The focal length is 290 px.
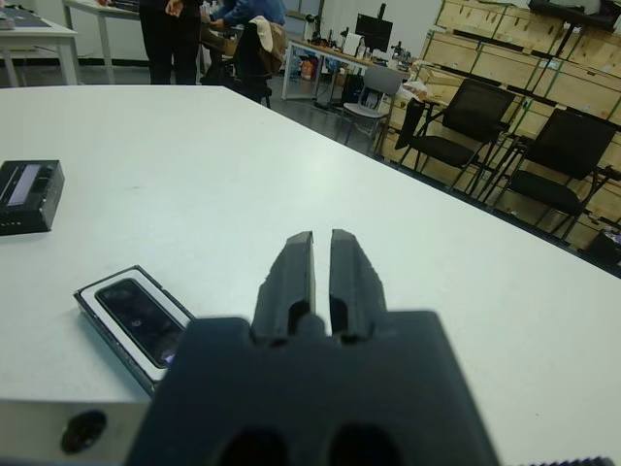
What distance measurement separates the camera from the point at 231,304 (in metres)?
0.26

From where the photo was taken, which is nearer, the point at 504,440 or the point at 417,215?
the point at 504,440

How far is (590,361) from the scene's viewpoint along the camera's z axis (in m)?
0.31

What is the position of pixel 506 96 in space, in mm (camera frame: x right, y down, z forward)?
(1386, -1140, 2133)

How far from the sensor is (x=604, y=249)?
194.5cm

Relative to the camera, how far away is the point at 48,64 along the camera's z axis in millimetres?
2936

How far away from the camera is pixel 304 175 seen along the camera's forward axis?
0.51 meters

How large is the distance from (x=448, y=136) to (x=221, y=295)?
2690mm

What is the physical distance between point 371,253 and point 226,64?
2.26 meters

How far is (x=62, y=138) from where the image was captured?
42.9cm

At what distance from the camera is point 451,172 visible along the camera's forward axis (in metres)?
2.49

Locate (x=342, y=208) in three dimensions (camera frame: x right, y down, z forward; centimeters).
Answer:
(3.4, -6.4, 44.9)

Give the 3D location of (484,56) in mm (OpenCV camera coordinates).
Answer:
(1326, -1553, 2298)

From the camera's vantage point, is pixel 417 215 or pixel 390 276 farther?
pixel 417 215

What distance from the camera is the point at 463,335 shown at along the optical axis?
29.7cm

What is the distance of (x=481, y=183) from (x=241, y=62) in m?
2.08

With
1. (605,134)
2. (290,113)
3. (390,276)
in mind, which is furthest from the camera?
(290,113)

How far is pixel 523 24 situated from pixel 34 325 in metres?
3.06

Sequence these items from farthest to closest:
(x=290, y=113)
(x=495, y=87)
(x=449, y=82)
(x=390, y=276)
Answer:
(x=290, y=113) → (x=449, y=82) → (x=495, y=87) → (x=390, y=276)

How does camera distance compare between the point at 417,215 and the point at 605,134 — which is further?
the point at 605,134

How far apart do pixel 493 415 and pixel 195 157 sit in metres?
0.51

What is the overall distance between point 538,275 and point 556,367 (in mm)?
175

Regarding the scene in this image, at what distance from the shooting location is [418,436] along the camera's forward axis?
0.138ft
